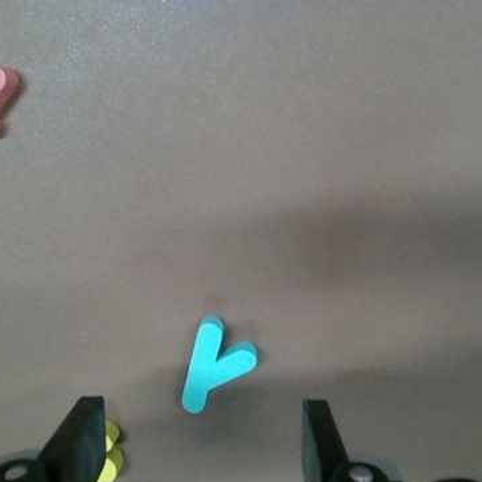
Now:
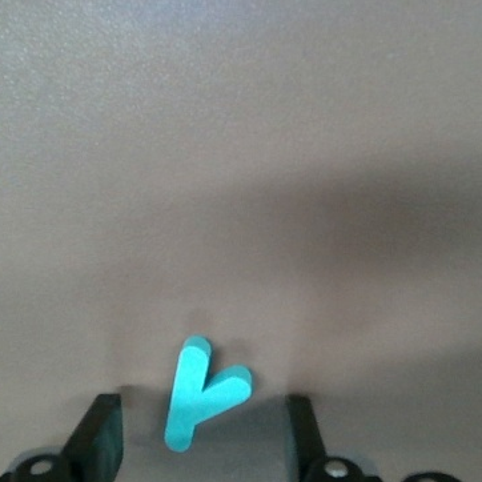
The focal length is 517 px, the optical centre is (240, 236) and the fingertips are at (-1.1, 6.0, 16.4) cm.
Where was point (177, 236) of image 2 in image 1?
[199, 232]
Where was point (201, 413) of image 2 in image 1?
[214, 380]
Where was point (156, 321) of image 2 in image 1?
[178, 303]
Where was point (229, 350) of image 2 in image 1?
[239, 328]
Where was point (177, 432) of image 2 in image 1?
[193, 396]
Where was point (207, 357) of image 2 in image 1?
[220, 333]
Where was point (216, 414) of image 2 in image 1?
[227, 381]
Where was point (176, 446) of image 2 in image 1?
[192, 408]
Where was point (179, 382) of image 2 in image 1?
[196, 354]
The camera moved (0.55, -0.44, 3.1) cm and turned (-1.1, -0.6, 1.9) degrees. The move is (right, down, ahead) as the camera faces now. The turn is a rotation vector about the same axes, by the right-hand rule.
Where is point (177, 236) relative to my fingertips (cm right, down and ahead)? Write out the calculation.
Match in image 1: (199, 232)
Lens distortion: small
Without the rotation = (199, 232) rotated by (1.1, 0.6, -1.9) degrees = (204, 223)
Shift in x = 204 - 177 = 27 px
Pixels from centre = 204 - 240 = -36 px
Depth = (focal length * move right - pixels from centre * move ahead) / shift = (517 * 0.55 - (-36) * 3.1) / 27 = (284.35 - (-111.6)) / 27 = 395.95 / 27 = 14.7 cm
Right of the camera = (x - centre x) * depth / focal length = (177 - 240) * 14.7 / 517 = -1.8 cm
Down from the camera = (y - centre y) * depth / focal length = (236 - 236) * 14.7 / 517 = 0.0 cm
Offset = (right, down, depth) - fingertips = (-1.8, 0.0, 14.7) - (-1.1, 6.0, 16.4) = (-0.7, -6.0, -1.7) cm
Between the fingers? no
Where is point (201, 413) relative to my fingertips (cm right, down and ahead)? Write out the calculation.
Match in image 1: (214, 380)
Lens distortion: small
Without the rotation = (214, 380) rotated by (1.1, 0.6, -1.9) degrees = (224, 370)
Shift in y = 370 - 413 = -43 px
Pixels from centre = 370 - 236 = 134 px
Depth = (focal length * move down - pixels from centre * move ahead) / shift = (517 * (-0.44) - 134 * 3.1) / (-43) = (-227.48 - 415.4) / (-43) = -642.88 / (-43) = 15.0 cm
Right of the camera = (x - centre x) * depth / focal length = (201 - 240) * 15.0 / 517 = -1.1 cm
Down from the camera = (y - centre y) * depth / focal length = (413 - 236) * 15.0 / 517 = 5.1 cm
Offset = (right, down, depth) - fingertips = (-1.1, 5.1, 15.0) - (-1.1, 6.0, 16.4) = (0.0, -0.9, -1.4) cm
Between the fingers? maybe
